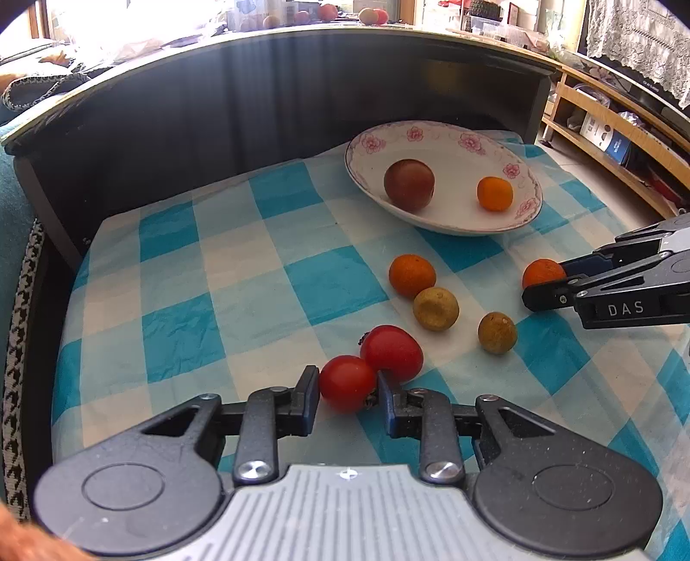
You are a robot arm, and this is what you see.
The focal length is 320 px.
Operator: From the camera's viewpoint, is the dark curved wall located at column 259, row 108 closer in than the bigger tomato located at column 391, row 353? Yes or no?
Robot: No
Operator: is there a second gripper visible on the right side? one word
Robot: Yes
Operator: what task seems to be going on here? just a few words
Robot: Picking up small round produce, likely to put on the plate
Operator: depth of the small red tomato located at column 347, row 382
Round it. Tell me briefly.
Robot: Looks like 14 cm.
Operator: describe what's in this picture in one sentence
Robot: A gripper reaches toward two red tomatoes on a blue-and-white checked tablecloth, with small orange and greenish-brown round items nearby, a floral plate holding two round items behind them, and another gripper at the right.
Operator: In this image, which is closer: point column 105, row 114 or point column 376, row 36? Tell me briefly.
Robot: Should be point column 105, row 114.
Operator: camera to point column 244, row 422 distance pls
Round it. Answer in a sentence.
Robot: The depth is 8 cm.
